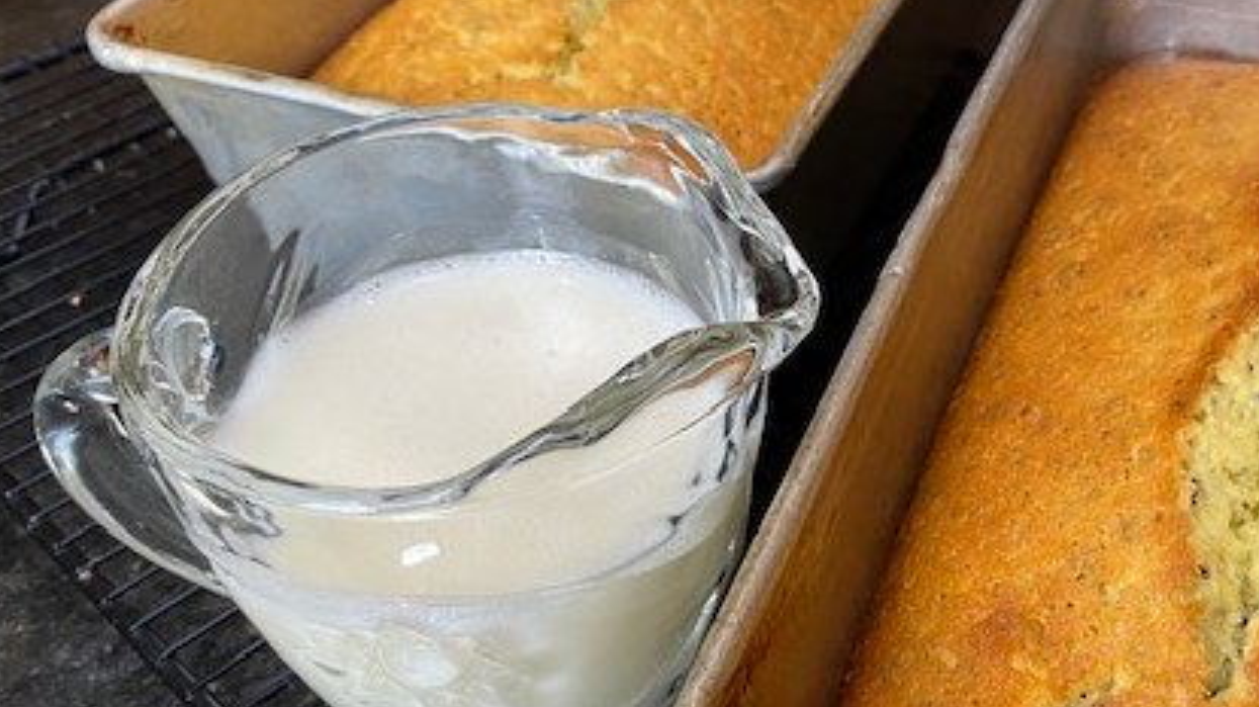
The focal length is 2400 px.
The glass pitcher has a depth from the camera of thirteen inches.
